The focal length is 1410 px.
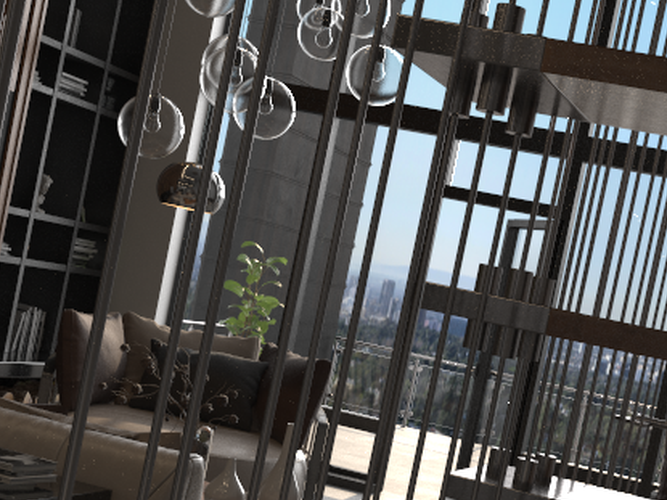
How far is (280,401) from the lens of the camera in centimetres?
746

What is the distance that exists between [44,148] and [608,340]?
306 inches

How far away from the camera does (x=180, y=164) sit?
6.81m

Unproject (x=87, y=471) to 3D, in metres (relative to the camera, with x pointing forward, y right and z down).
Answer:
(3.51, -0.60, 0.55)

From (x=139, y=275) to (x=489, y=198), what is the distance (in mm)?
2432

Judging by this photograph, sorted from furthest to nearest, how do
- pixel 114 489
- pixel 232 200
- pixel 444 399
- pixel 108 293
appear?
pixel 444 399 → pixel 114 489 → pixel 232 200 → pixel 108 293

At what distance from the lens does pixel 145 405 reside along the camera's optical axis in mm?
7640

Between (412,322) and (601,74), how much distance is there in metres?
0.31

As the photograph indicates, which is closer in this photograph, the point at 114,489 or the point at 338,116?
the point at 114,489

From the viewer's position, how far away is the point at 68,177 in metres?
9.38

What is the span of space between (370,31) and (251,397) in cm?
281

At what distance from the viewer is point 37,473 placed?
333cm

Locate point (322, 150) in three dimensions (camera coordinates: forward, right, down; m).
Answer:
(0.94, -0.01, -0.06)

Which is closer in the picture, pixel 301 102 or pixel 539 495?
pixel 539 495

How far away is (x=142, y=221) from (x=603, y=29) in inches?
130

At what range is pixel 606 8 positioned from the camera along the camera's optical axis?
8890 millimetres

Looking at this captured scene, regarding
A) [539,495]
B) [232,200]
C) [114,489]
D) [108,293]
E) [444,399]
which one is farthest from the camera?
[444,399]

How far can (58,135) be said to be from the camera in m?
9.43

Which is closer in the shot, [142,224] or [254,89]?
[254,89]

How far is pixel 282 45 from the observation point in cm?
977

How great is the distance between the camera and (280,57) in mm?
9762

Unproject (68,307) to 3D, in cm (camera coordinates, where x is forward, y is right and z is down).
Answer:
(981, -178, 41)

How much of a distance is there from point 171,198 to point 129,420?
117cm
